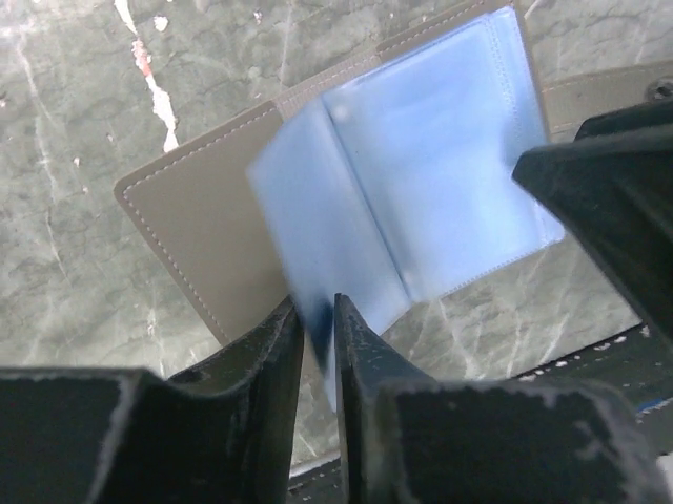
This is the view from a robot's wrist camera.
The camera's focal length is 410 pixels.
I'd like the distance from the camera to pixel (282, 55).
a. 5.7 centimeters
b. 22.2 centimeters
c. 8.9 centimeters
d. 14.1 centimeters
d
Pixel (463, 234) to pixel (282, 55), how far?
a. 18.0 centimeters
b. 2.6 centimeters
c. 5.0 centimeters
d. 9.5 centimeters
d
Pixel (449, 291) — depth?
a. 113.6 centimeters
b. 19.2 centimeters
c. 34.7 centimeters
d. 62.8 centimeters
b
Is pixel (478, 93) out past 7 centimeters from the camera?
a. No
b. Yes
b
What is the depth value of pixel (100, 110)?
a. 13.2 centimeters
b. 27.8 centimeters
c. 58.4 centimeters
a
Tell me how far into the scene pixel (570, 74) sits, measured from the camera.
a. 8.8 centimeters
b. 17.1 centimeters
b
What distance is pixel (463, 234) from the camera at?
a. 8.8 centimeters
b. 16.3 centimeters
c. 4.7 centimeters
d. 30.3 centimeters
b
